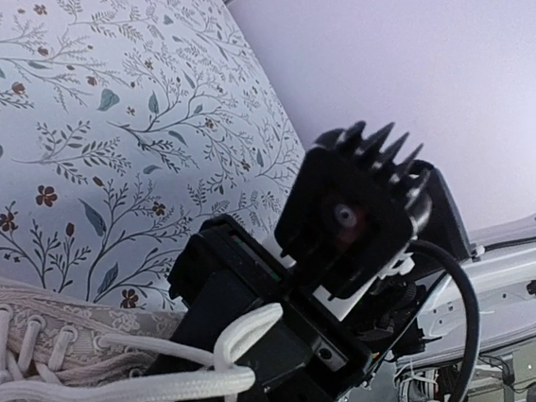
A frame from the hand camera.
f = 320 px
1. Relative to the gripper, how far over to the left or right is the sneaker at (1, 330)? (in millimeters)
Something like 98 millimeters to the left.
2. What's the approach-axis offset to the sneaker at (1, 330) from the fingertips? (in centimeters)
About 1.3 centimeters, forward only.
